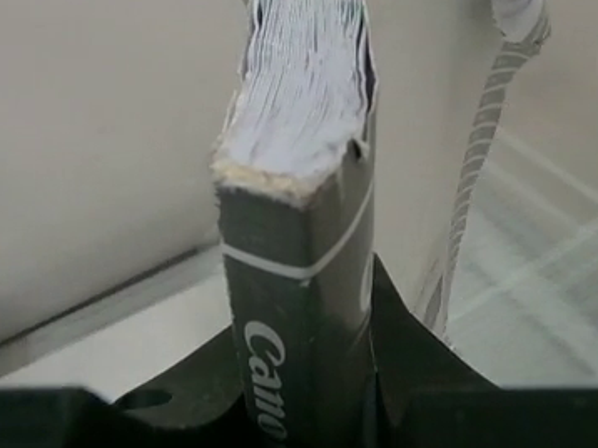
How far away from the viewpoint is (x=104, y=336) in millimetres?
898

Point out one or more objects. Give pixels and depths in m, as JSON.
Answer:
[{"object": "manual", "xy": [306, 181], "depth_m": 0.057}]

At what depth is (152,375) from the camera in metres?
0.837

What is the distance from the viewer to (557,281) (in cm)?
78.6

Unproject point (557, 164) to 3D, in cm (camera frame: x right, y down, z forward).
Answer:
(28.0, -6.4, 69.2)

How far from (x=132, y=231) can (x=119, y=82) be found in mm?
242

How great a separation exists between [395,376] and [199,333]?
80.8cm

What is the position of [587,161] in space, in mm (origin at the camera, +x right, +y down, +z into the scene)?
(295, -63, 649)

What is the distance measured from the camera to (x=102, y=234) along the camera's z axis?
0.993 meters

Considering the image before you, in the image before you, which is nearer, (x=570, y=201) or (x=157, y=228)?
(x=570, y=201)

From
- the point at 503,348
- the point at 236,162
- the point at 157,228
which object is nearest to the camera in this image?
the point at 236,162

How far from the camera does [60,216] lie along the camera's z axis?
94.6 cm

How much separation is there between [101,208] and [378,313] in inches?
35.77

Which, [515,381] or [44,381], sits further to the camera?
[44,381]

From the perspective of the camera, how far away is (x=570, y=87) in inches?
24.43

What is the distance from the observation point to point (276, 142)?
0.200 feet

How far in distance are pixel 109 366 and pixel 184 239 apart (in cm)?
25.8

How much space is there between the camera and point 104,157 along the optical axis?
3.018 ft
